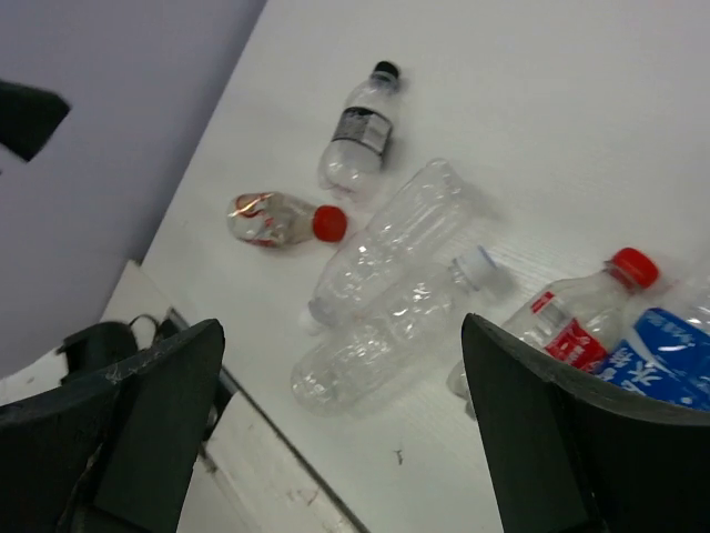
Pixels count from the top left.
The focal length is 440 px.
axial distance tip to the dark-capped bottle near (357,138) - 0.298 metres
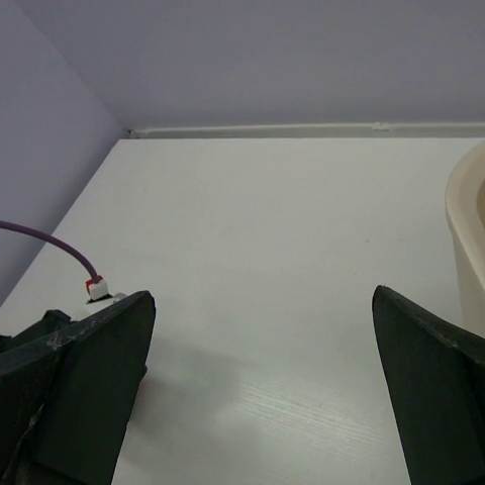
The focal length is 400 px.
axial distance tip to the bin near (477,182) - 0.083 metres
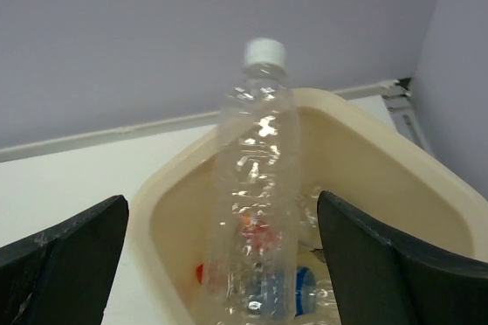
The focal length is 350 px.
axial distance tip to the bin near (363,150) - 0.096 metres
